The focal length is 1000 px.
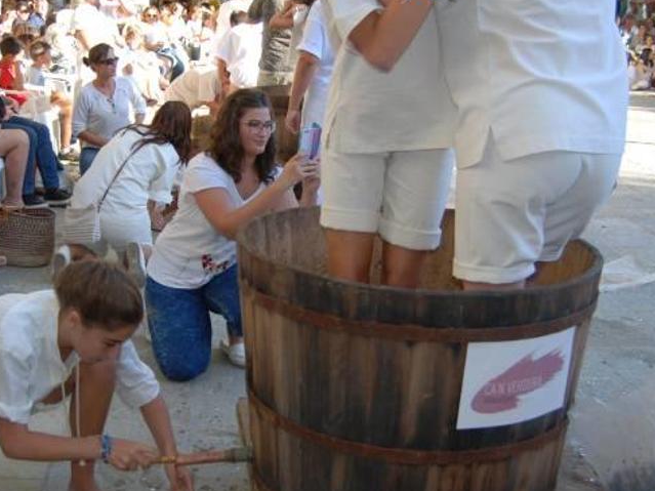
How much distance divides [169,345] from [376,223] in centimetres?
150

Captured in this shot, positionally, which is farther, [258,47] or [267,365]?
[258,47]

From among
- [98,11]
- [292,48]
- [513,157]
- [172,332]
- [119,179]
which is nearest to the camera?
[513,157]

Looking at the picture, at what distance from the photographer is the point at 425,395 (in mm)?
2104

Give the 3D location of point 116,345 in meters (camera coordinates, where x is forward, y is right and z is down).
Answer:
(2.44, -0.52, 0.25)

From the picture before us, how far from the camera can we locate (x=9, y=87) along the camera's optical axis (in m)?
8.03

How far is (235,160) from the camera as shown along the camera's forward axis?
12.3 ft

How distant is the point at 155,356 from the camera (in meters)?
3.86

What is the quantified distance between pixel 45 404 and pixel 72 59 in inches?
324

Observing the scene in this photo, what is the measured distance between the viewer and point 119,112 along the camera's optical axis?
6781 millimetres

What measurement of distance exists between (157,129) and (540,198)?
314cm

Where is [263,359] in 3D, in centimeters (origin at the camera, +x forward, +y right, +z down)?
(237, -15, 27)

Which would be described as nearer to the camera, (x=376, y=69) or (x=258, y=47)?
(x=376, y=69)

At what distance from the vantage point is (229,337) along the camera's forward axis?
4.06m

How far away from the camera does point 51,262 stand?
5235 millimetres

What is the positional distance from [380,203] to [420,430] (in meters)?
0.62

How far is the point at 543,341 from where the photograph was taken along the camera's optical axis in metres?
2.14

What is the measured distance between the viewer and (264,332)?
232 cm

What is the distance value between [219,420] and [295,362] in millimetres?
1335

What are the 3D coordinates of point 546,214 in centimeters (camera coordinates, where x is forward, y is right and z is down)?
(219, 48, -7)

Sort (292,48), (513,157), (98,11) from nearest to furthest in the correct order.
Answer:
(513,157) → (292,48) → (98,11)

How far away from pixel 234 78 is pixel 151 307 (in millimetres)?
4594

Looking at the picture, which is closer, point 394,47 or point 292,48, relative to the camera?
point 394,47
